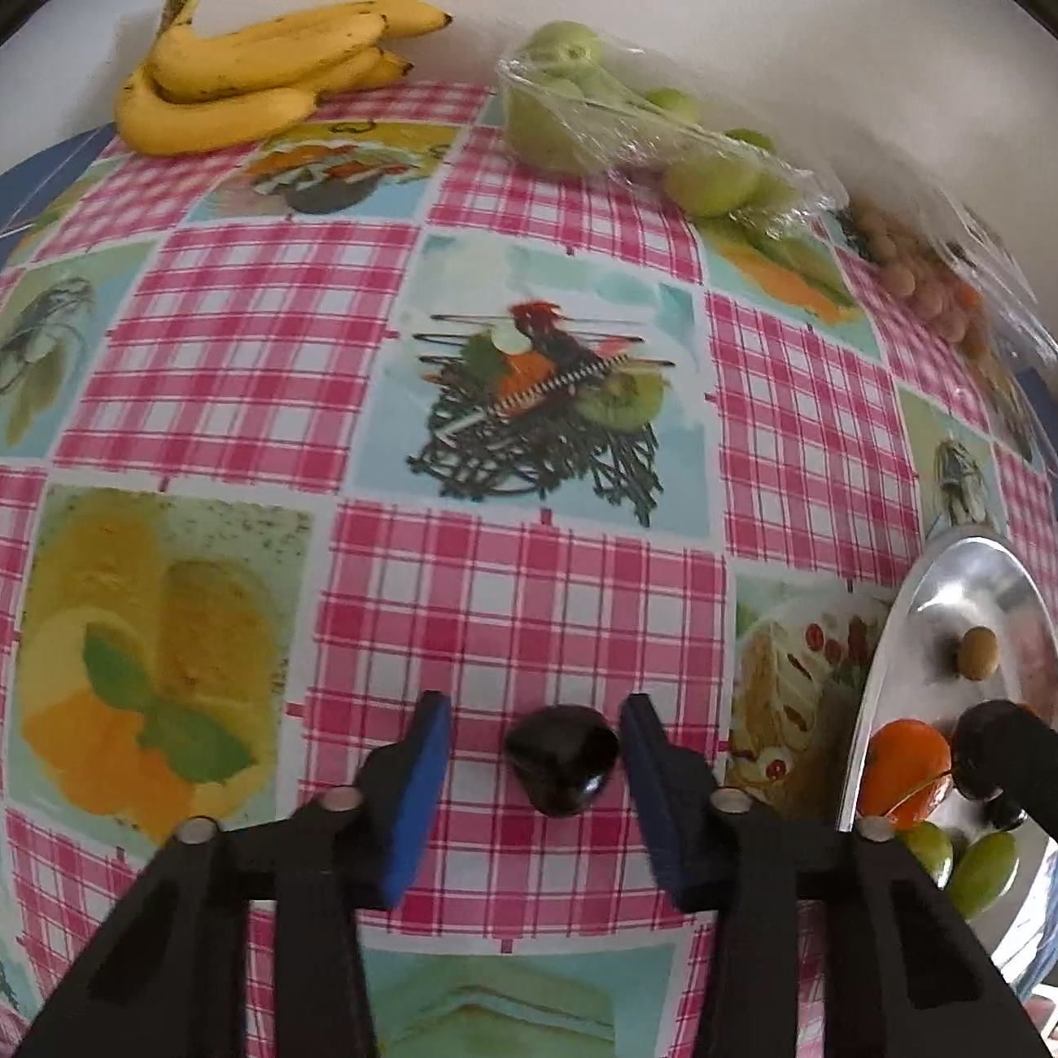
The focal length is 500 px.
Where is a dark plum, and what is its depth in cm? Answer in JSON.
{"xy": [563, 757], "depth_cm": 11.5}
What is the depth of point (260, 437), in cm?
13.9
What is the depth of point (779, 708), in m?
0.153
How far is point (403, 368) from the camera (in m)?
0.154
